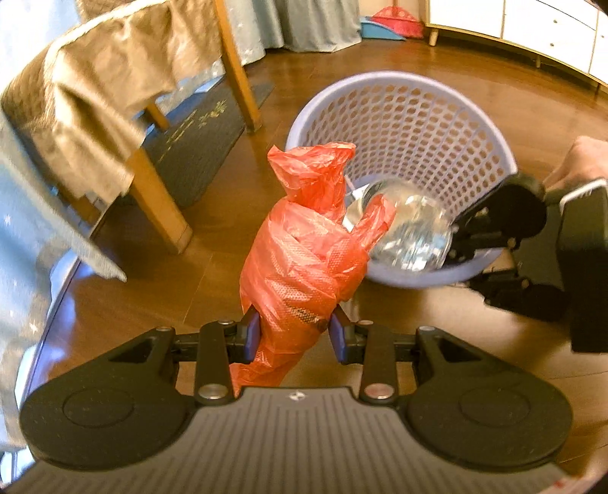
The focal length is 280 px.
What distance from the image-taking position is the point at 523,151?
543 millimetres

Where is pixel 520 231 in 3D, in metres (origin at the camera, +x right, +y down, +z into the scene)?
(0.156, -0.009, 0.155)

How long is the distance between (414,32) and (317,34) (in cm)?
55.6

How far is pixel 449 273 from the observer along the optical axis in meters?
0.217

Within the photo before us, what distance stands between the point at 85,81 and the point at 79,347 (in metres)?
0.486

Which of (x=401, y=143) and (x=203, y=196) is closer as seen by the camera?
(x=401, y=143)

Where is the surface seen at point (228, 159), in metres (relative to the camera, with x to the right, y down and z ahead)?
(-0.166, -0.207, 0.659)

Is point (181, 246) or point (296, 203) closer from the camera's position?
point (296, 203)

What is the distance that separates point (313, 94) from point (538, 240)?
812 mm

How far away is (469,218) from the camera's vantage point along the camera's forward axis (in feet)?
0.640

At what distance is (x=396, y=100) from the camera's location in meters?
0.296

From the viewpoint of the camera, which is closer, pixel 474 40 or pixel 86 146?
pixel 86 146

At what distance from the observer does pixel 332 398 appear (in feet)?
0.198

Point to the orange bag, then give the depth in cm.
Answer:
(304, 258), 13.5 cm

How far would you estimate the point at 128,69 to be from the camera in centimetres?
26.3

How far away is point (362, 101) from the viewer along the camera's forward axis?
0.300m

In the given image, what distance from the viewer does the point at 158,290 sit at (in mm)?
473

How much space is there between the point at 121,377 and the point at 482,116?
35.8 centimetres
